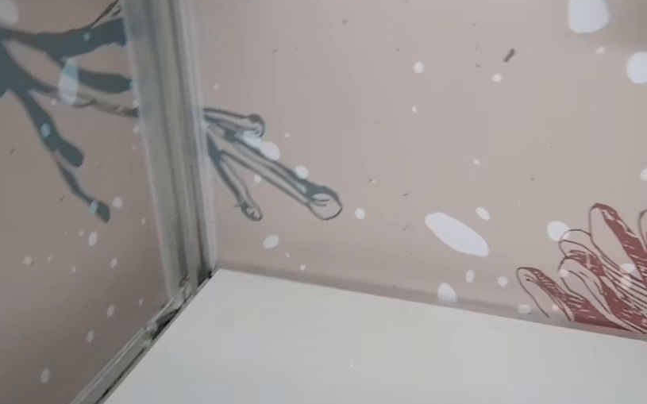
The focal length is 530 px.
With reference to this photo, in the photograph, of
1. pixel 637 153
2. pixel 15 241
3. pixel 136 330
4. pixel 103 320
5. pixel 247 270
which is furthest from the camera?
pixel 247 270

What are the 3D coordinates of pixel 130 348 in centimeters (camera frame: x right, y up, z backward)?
(-17.6, -12.8, -50.0)

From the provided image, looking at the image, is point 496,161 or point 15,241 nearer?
point 15,241

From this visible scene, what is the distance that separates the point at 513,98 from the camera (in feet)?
1.460

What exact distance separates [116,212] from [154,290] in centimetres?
10.0

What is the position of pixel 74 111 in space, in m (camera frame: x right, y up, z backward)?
(-0.187, 0.062, -0.425)

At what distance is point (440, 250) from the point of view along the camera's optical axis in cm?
50.8

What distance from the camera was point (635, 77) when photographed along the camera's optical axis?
414 mm

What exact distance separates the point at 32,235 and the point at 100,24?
6.38 inches

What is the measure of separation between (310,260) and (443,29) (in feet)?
0.801

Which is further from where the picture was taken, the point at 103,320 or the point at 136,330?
the point at 136,330

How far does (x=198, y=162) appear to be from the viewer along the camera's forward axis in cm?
53.6

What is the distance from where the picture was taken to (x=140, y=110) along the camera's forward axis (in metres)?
0.496

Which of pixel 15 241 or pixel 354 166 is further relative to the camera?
pixel 354 166

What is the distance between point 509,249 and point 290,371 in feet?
0.751

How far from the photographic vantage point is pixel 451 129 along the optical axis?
46.8 cm

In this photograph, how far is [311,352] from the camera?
42.6cm

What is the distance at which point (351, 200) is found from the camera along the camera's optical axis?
517mm

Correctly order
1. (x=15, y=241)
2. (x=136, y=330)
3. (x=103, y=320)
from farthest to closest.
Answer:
(x=136, y=330)
(x=103, y=320)
(x=15, y=241)

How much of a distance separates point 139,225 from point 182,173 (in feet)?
0.201

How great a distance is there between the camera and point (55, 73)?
1.330ft

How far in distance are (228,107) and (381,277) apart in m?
0.213

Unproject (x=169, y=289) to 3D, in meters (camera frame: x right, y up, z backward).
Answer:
(-0.158, -0.086, -0.564)
